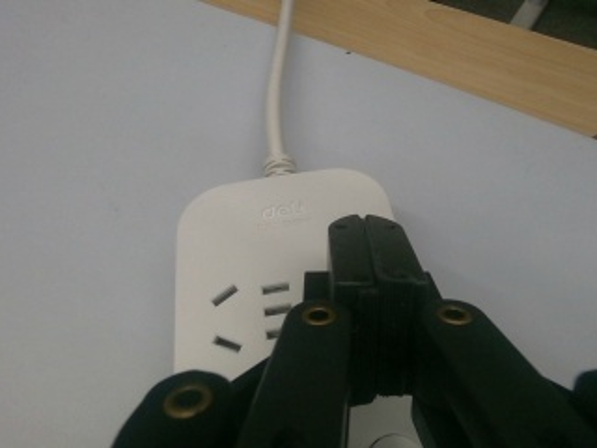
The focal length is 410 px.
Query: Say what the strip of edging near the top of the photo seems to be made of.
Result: It seems to be made of wood or a wood-look laminate.
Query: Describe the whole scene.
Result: A white power strip with its cord running toward the top lies on a pale, bluish-grey surface. A black gripper with brass-coloured joints reaches in from the bottom and covers part of the strip. Light wood-coloured edging crosses the top right, with a darker area beyond it.
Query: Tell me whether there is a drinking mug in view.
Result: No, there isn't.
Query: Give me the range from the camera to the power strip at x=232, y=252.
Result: 11.7 centimeters.
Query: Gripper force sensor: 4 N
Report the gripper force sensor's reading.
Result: 4 N
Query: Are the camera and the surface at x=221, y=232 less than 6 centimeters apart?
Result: No.
